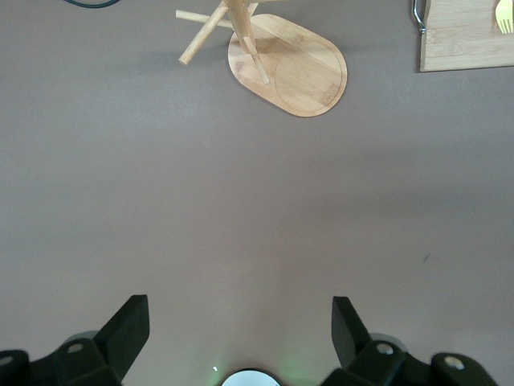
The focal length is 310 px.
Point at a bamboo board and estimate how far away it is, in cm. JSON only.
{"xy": [303, 66], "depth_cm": 54.8}
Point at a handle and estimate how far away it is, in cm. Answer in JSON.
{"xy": [422, 26], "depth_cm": 52.8}
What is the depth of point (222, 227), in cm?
63.1
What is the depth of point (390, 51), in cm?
54.7
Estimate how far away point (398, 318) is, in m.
0.67
